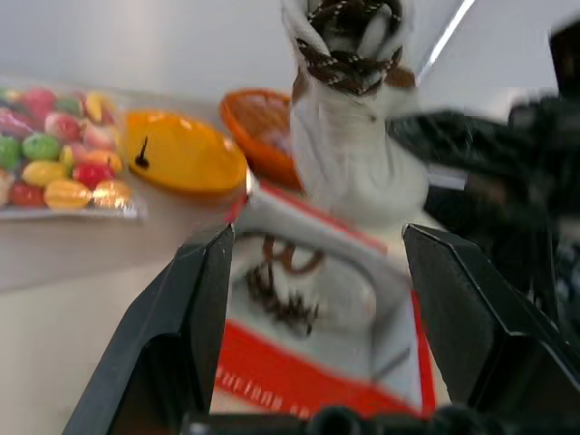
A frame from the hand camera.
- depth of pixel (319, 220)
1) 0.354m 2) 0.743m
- 1) 0.354m
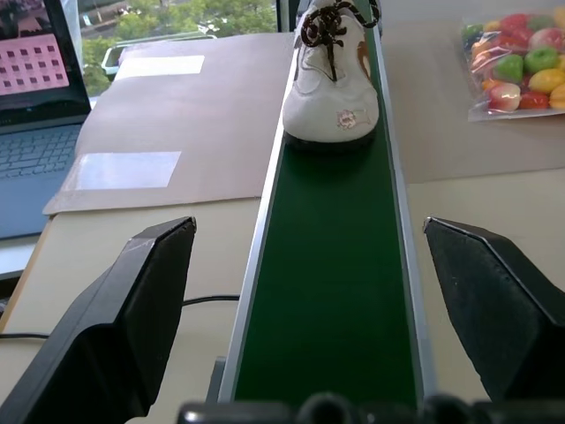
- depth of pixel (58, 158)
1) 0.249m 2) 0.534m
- 2) 0.534m
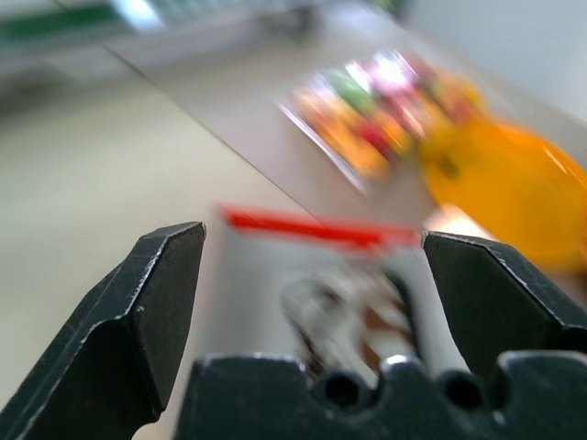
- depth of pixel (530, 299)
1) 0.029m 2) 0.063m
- 2) 0.063m
